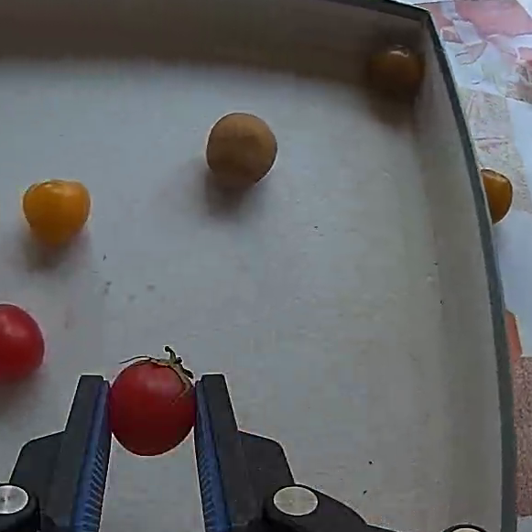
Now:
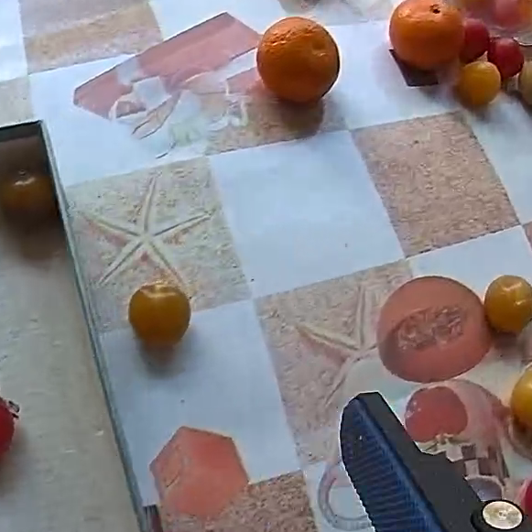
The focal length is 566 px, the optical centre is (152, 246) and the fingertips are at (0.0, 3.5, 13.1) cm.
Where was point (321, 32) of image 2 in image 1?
out of view
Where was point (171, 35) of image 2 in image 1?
out of view
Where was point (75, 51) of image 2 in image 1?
out of view
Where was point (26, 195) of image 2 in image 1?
[404, 65]
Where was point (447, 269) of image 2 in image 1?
out of view
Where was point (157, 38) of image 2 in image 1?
out of view
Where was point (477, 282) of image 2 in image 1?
out of view
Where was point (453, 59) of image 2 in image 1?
out of view
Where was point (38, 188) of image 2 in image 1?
[412, 64]
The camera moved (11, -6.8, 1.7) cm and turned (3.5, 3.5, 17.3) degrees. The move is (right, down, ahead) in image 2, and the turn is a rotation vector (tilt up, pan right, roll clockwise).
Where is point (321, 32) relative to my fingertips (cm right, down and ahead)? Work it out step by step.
Match in image 1: out of view, so can't triangulate
Estimated depth: about 21.9 cm
Right of the camera: about 7.1 cm
Down from the camera: about -9.0 cm
From the fingertips = (right, down, depth) - fingertips = (7.1, -9.0, 21.9) - (0.0, 3.5, 13.1) = (7.1, -12.5, 8.8) cm
Between the fingers? no
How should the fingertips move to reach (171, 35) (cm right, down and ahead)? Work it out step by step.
Match in image 1: out of view, so can't triangulate
Estimated depth: about 25.9 cm
Right of the camera: about 0.9 cm
Down from the camera: about -10.2 cm
From the fingertips = (right, down, depth) - fingertips = (0.9, -10.2, 25.9) - (0.0, 3.5, 13.1) = (0.9, -13.7, 12.8) cm
Between the fingers? no
